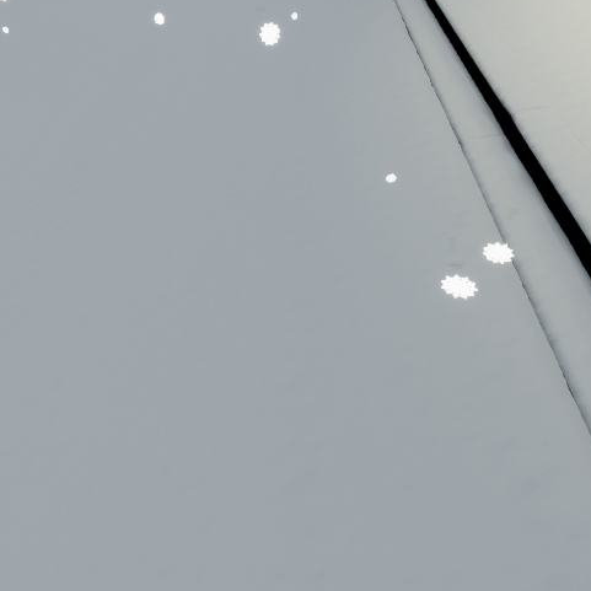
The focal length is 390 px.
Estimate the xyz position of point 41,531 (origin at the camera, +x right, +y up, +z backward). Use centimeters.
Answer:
(-154, -142, -228)

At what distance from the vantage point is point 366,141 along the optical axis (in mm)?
4308

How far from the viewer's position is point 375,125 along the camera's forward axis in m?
4.47

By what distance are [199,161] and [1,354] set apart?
9.21 feet

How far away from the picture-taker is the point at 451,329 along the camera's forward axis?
9.12 ft

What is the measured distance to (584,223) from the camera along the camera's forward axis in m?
2.84

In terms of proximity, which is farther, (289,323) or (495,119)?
(495,119)

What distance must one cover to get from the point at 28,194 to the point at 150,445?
3.80 metres

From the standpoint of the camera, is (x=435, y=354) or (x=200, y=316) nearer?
(x=435, y=354)

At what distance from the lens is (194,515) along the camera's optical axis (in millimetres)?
2232

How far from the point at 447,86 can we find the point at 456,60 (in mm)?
638

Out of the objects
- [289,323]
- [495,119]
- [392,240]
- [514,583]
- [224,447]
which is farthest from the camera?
[495,119]

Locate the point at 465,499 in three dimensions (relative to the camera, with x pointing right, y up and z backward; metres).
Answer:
(0.90, -1.09, -2.14)

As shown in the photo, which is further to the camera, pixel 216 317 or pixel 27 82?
pixel 27 82

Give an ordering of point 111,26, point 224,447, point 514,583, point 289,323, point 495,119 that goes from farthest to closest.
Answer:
point 111,26 > point 495,119 > point 289,323 > point 224,447 > point 514,583

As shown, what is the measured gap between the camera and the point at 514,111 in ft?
12.3

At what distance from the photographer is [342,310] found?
298 centimetres

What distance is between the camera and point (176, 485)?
2.34 m

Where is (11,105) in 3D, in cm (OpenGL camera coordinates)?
(-481, 322, -643)

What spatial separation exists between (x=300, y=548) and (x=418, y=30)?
642cm

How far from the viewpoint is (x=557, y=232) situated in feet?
10.1

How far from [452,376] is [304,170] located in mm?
2573

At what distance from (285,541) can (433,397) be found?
47.4 inches
